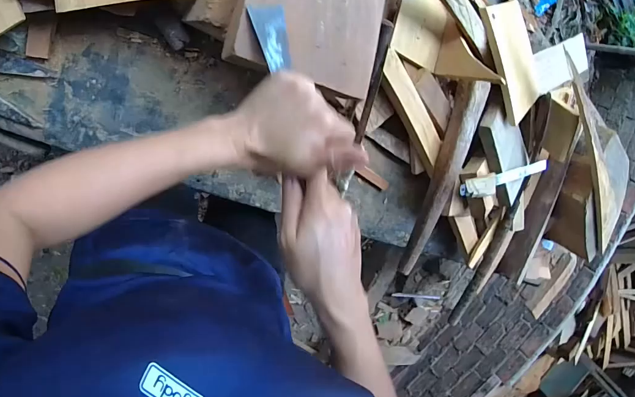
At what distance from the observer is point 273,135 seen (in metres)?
0.31

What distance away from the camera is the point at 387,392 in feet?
1.15

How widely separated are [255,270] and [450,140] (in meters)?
0.48

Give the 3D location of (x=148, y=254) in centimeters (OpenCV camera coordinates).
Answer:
(-16.7, 5.9, 34.8)

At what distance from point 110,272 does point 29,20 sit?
1.266ft

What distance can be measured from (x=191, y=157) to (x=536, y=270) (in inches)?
44.88

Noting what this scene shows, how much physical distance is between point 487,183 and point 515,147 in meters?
0.17

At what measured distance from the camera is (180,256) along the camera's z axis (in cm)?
35.9

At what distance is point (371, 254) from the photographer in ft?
5.34

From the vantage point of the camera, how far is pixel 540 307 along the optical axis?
1285 mm

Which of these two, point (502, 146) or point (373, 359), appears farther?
point (502, 146)

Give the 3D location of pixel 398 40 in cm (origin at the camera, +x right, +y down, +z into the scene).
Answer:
(15.4, -26.8, 61.1)

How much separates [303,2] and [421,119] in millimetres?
381

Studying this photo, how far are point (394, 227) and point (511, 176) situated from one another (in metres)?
0.29

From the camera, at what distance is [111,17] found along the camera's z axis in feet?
1.47

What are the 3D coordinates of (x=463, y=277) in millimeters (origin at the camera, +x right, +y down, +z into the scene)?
(893, 476, 2112)

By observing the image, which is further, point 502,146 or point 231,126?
point 502,146

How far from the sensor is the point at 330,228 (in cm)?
32.8

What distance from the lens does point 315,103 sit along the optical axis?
31.8 cm

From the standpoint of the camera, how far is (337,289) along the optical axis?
12.77 inches
